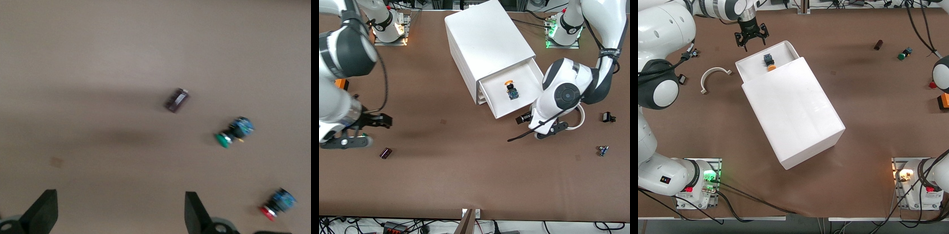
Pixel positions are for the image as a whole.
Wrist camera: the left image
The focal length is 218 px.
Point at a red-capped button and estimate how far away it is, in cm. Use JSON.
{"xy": [276, 204], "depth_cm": 52.4}
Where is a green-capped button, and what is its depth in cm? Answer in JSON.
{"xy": [232, 133], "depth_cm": 48.8}
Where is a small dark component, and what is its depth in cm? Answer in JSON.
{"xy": [177, 100], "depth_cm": 47.2}
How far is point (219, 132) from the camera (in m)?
0.510
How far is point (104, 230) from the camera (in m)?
0.557
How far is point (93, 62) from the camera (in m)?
0.477
